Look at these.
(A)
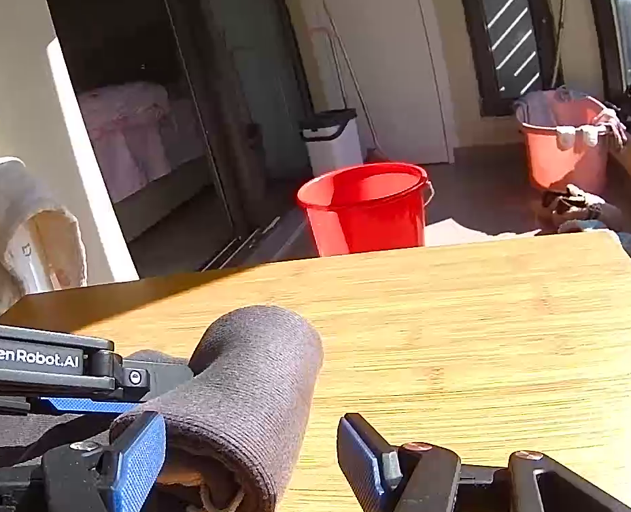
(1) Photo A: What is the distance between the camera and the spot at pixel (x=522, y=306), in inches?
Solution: 12.2in.
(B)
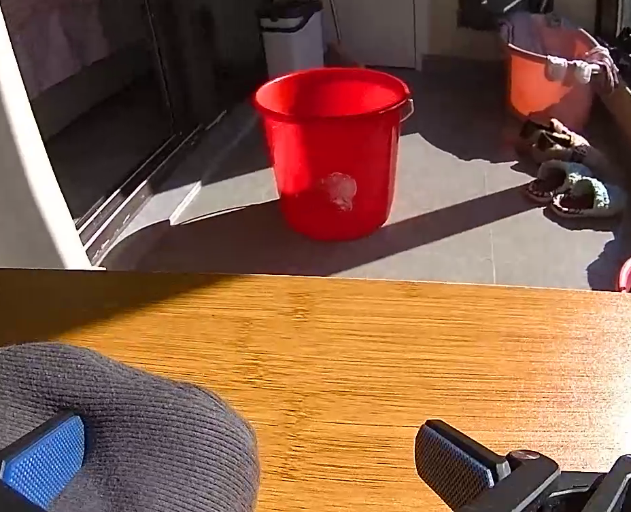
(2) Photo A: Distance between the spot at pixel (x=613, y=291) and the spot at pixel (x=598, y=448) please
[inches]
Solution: It comes to 5.6in.
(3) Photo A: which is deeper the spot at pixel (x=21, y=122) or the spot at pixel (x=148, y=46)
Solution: Farther: the spot at pixel (x=148, y=46)
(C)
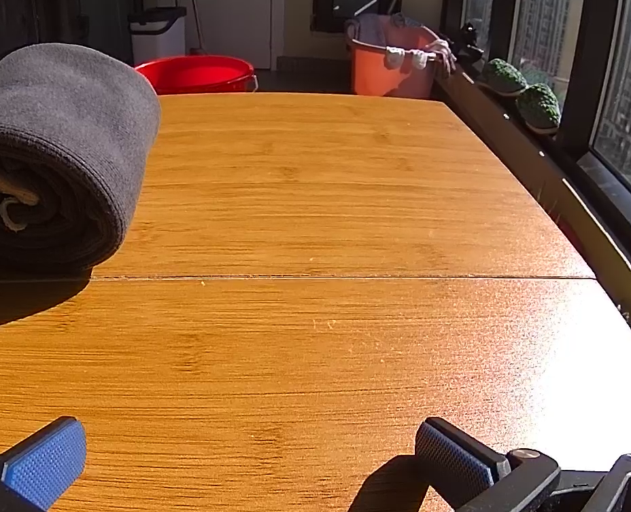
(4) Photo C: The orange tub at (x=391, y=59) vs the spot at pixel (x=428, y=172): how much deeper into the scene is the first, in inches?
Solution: By about 57.7in.
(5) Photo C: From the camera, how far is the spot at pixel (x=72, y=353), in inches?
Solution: It's about 6.9in away.
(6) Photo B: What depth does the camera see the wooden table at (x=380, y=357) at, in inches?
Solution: Its depth is about 8.9in.
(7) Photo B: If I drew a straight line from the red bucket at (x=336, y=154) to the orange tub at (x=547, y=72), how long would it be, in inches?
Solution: That's roughly 36.4in.
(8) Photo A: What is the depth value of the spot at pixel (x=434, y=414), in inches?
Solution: Around 9.4in.
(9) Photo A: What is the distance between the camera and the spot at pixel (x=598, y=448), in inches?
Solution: 7.6in.
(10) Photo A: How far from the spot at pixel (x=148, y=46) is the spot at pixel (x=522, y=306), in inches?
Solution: Somewhere around 76.9in.
